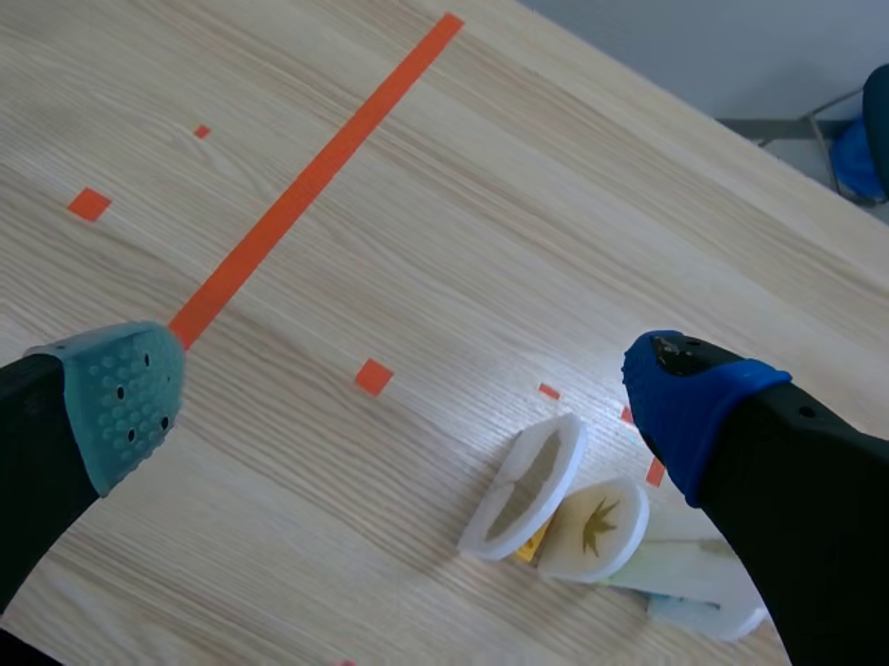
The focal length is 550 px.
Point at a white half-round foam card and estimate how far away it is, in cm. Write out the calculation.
Location: (529, 486)
Opposite edges: (488, 558), (569, 415)
Size in the image = sqrt((569 - 488)**2 + (558 - 415)**2) = 164 px
True size ~ 8.6 cm
Depth = focal length * true size / size in the image = 550 * 8.6 / 164 = 28.8 cm
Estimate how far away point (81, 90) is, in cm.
37.5
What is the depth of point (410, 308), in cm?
37.7
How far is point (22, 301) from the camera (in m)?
0.319
